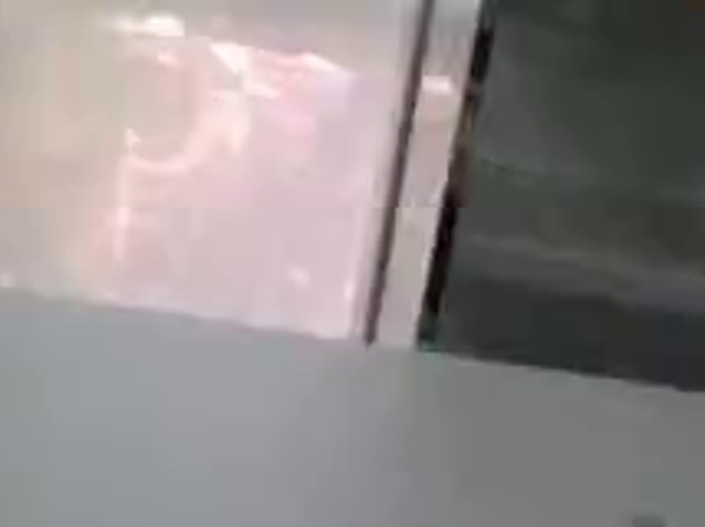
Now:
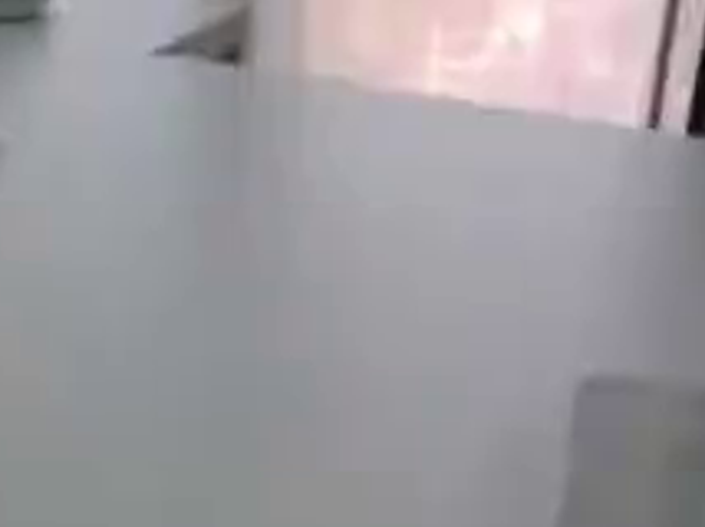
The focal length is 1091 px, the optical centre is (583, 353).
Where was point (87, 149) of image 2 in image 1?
out of view
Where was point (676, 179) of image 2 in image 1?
[440, 423]
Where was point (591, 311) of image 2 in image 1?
out of view
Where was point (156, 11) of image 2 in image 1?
out of view
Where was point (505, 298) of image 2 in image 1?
out of view
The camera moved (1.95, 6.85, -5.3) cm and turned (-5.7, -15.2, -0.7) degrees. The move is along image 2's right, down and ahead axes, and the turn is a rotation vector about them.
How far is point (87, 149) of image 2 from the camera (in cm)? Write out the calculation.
Same point in image 1: out of view, so can't triangulate
Estimated depth ≈ 45.3 cm
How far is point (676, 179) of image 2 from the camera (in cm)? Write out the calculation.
Same point in image 1: (440, 423)
Lens distortion: small
Without the rotation = (440, 423) rotated by (5.7, 15.2, 0.7) degrees = (731, 314)
Shift in y = 314 - 179 = 135 px
Pixels from centre = 314 - 353 = -39 px
Depth = (focal length · move down - pixels from centre · move ahead) / shift = (1091 · 6.85 - (-39) · (-5.3)) / 135 = (7473.35 - 206.7) / 135 = 7266.65 / 135 = 53.8 cm
